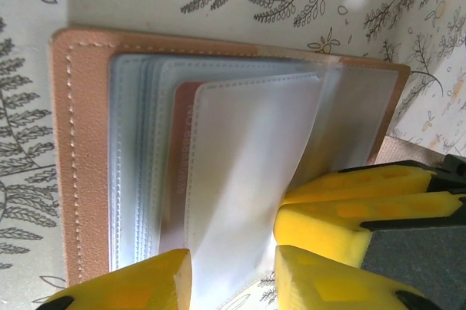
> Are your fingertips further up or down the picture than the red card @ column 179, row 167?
down
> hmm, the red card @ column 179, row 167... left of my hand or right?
left
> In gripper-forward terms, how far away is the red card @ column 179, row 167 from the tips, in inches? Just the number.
0.5
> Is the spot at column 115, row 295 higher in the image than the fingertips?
no
